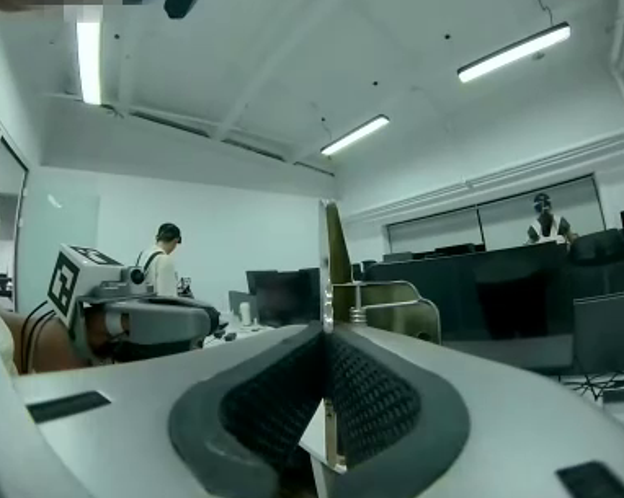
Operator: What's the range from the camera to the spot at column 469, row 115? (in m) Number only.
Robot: 2.98
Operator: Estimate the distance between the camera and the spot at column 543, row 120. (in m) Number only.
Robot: 2.22
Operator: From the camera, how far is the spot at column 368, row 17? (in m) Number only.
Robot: 1.70
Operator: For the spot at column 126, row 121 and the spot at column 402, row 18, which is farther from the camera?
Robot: spot at column 126, row 121
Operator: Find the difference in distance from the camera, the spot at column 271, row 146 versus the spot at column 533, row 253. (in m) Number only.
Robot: 3.85
